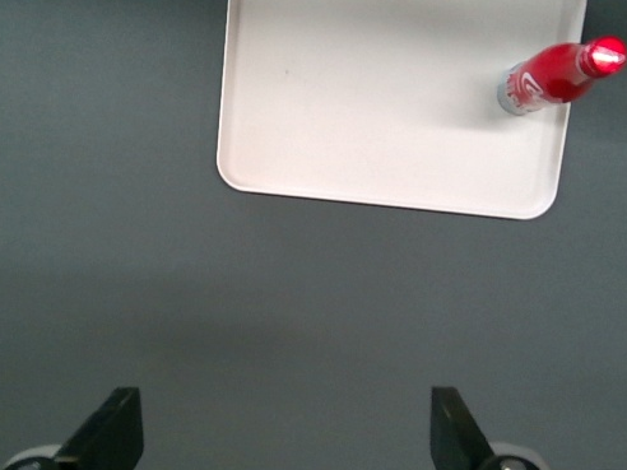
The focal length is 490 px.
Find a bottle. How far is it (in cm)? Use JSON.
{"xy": [562, 73], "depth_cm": 39.3}
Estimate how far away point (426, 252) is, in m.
0.56
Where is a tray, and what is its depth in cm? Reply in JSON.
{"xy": [366, 60], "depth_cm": 53.5}
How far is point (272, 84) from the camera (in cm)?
54.2
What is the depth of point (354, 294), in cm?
57.2
